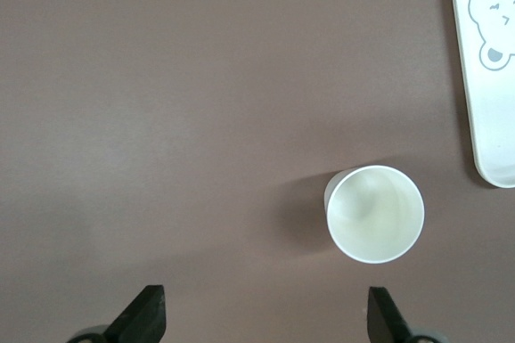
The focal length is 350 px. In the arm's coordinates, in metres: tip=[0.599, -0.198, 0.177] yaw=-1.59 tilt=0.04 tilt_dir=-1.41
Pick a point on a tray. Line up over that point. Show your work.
Tray: pixel (511, 1)
Where the gripper would land: (270, 222)
Error right in the picture ~ 0.238 m
Error up in the picture ~ 0.212 m
Picture right, in the arm's axes = (cos(yaw), sin(yaw)) = (cos(-1.59), sin(-1.59)) = (-0.019, -1.000)
Picture up, in the arm's axes = (-sin(yaw), cos(yaw)) = (1.000, -0.019)
Move = error right * picture right + error up * picture up = 0.238 * (-0.019, -1.000) + 0.212 * (1.000, -0.019) = (0.207, -0.242) m
Goal = tip + move = (0.599, -0.198) + (0.207, -0.242) = (0.806, -0.440) m
Distance to move = sqrt(0.207**2 + (-0.242)**2) = 0.318 m
Already lined up (within 0.02 m)? 0.318 >= 0.02, so no
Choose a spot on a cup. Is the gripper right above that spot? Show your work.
Cup: pixel (372, 201)
Where the gripper would land: (270, 222)
Error right in the picture ~ 0.104 m
Error up in the picture ~ 0.018 m
Picture right, in the arm's axes = (cos(yaw), sin(yaw)) = (cos(-1.59), sin(-1.59)) = (-0.019, -1.000)
Picture up, in the arm's axes = (-sin(yaw), cos(yaw)) = (1.000, -0.019)
Move = error right * picture right + error up * picture up = 0.104 * (-0.019, -1.000) + 0.018 * (1.000, -0.019) = (0.016, -0.104) m
Goal = tip + move = (0.599, -0.198) + (0.016, -0.104) = (0.615, -0.302) m
Distance to move = sqrt(0.016**2 + (-0.104)**2) = 0.105 m
Lined up (within 0.02 m)? 0.105 >= 0.02, so no
